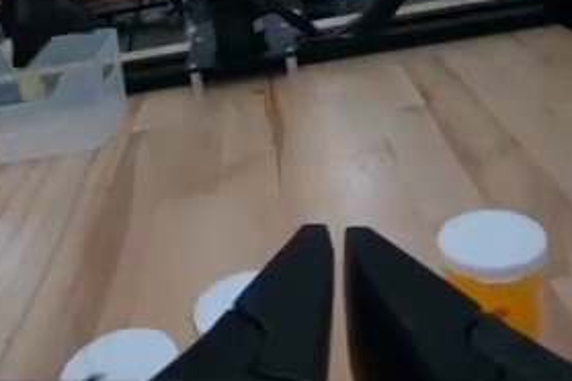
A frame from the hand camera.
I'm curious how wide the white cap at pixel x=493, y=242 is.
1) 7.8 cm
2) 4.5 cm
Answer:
2)
